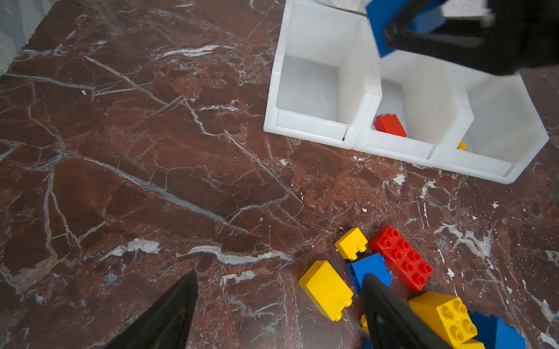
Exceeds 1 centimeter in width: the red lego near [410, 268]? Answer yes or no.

yes

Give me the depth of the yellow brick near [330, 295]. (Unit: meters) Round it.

0.19 meters

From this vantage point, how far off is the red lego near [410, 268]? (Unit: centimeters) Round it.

22 centimeters

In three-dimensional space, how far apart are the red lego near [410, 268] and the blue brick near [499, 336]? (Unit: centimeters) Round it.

10 centimeters

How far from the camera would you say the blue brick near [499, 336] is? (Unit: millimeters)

201 millimeters

